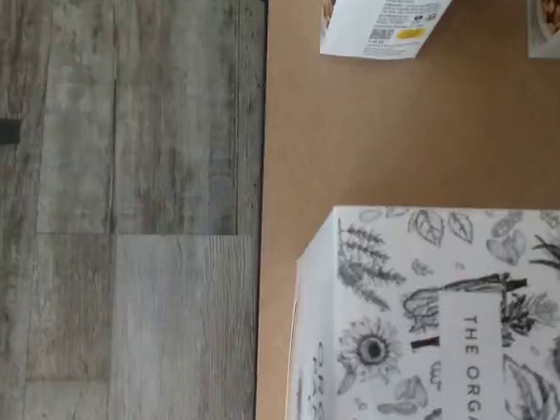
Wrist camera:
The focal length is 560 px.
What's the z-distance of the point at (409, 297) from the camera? Depth: 13.5 centimeters.
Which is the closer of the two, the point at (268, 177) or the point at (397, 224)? It looks like the point at (397, 224) is nearer.
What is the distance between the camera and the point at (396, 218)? Somewhere near 14.0 centimeters.
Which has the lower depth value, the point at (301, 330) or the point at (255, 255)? I'd say the point at (301, 330).
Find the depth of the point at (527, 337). 13.2 centimeters from the camera.
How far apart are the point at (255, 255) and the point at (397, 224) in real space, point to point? Somewhere around 26.0 centimeters.
